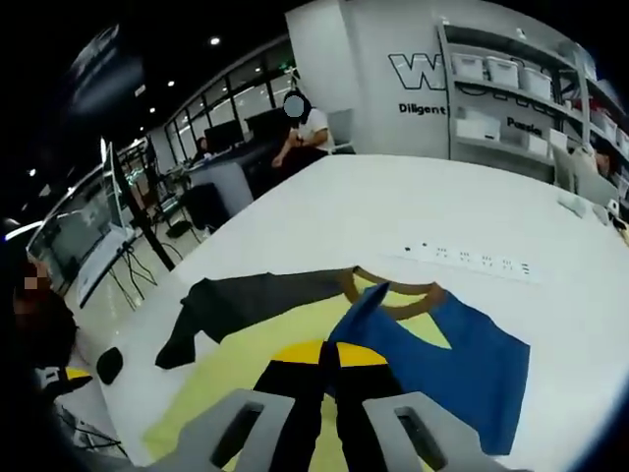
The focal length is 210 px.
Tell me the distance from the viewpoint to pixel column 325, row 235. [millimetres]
approximately 403 millimetres
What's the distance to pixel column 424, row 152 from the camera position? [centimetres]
approximately 203.8 centimetres
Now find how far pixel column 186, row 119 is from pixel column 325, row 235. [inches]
approximately 237.0 inches
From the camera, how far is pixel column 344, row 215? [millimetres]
approximately 452 millimetres
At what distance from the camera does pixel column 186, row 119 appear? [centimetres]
approximately 378.7 centimetres
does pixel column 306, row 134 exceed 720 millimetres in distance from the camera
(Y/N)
Y
